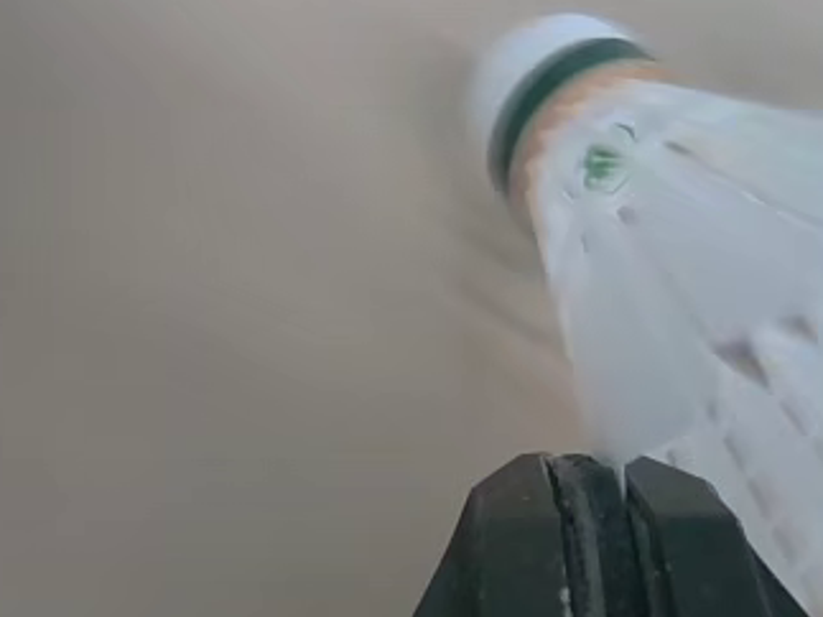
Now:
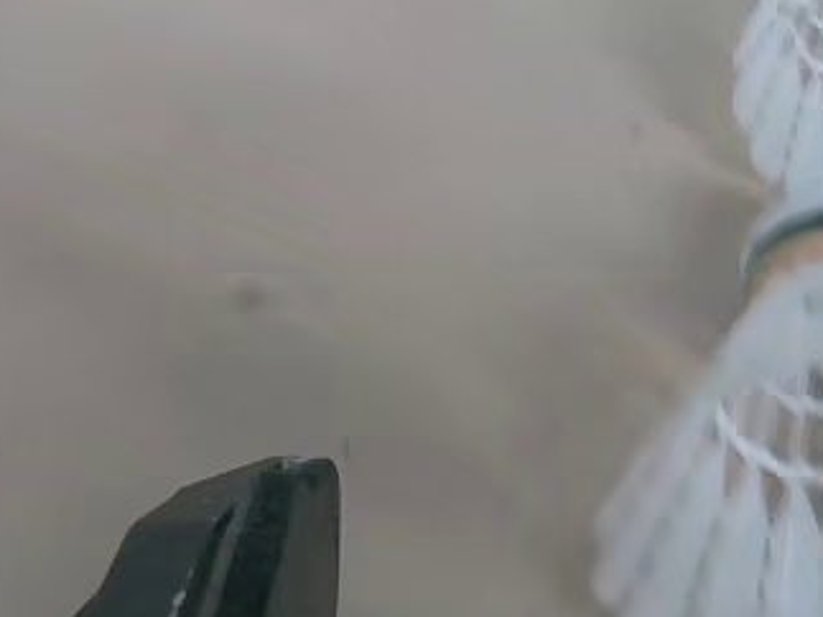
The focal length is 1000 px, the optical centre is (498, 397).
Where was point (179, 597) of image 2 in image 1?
on the gripper
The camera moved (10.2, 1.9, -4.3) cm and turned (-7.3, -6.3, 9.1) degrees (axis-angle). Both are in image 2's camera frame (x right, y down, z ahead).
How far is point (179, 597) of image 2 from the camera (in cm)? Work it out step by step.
In image 1: it moves with the camera, so can't triangulate
Estimated depth ≈ 6.8 cm
